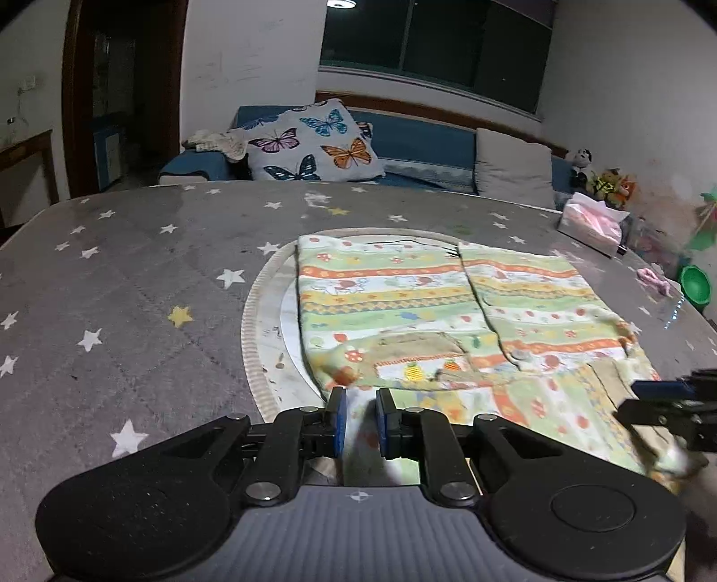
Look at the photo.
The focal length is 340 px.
What's the depth to point [557, 143]? Give it in centimetres. Return JSON.

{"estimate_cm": 221.7}

Estimate how far from the lens point [427, 113] is. Give it in centimetres. Return JSON.

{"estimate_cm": 194.0}

So how far away from us is point [354, 154] in this picture? Give it in centimetres. Return JSON.

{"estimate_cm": 140.1}

Given point [291, 220] and point [244, 348], return the one closer to the camera. Return JSON.

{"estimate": "point [244, 348]"}

Estimate how far from the lens point [403, 331] is. Give it in centimetres. Return JSON.

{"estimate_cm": 23.8}

Point [541, 283] is how far from the camera? Give it in centimetres. Return JSON.

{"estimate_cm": 32.9}

